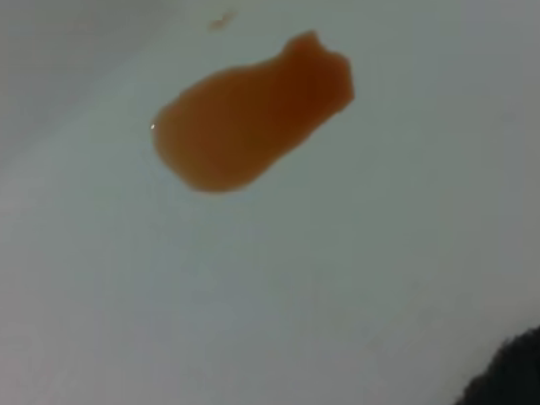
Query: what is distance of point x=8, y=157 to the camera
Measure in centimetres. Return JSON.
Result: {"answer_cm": 26.0}
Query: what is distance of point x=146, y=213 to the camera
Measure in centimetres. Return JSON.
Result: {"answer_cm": 24.8}
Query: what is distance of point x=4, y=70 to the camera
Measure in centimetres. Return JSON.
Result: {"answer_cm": 27.3}
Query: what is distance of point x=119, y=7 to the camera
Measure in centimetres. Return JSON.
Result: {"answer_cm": 28.0}
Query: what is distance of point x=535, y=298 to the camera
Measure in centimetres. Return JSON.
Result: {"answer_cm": 23.1}
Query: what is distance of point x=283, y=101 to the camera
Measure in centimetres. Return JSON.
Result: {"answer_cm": 26.0}
